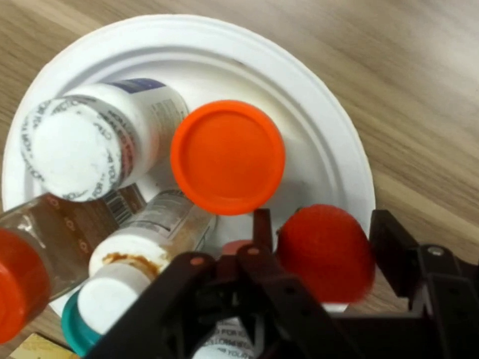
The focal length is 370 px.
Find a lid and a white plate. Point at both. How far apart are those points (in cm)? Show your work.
Lid: at (228, 148), depth: about 15.9 cm
White plate: at (219, 63), depth: about 18.7 cm
Gap across the image: about 4.7 cm
Depth gap = 18.7 - 15.9 = 2.8 cm
Total distance = sqrt(gap across the image^2 + depth gap^2) = sqrt(4.7^2 + 2.8^2) = 5.5 cm
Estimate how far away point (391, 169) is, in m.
0.21
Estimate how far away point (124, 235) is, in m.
0.16
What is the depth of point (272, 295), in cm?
9.3
